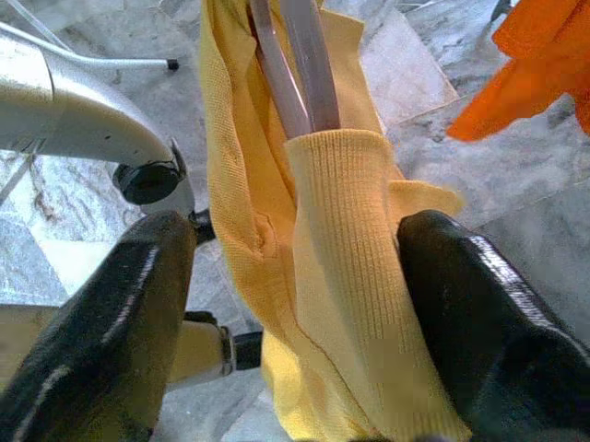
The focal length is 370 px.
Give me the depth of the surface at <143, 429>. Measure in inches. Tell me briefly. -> Close to 2.7 in.
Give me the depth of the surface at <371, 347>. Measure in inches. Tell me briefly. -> Close to 2.7 in.
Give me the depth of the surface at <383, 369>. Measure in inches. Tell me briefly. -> Close to 2.7 in.
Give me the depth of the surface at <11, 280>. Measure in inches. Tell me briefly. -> Close to 33.3 in.
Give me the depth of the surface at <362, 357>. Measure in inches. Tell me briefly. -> Close to 2.8 in.
